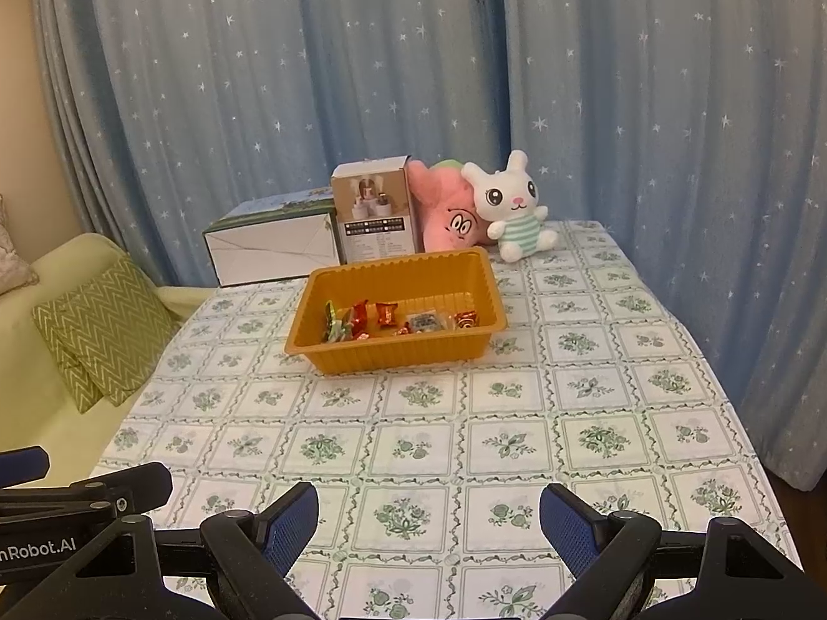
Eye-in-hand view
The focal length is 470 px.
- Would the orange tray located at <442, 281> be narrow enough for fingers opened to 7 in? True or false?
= false
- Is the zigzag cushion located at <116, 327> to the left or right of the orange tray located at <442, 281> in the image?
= left
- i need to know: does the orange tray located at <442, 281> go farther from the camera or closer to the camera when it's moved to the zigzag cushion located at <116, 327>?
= farther
